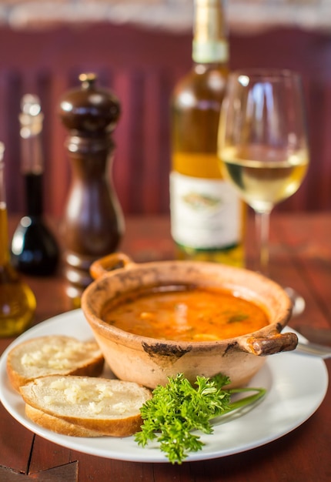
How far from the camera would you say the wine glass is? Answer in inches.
~38 in.
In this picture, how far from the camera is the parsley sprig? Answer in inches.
~27 in.
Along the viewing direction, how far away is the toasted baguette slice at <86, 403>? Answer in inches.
~28 in.
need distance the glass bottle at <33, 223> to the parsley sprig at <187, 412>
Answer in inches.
~15 in.
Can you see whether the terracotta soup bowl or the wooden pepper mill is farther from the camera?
The wooden pepper mill.
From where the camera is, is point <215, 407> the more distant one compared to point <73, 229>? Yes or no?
No.
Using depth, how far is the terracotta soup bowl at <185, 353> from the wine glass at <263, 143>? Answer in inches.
~13 in.
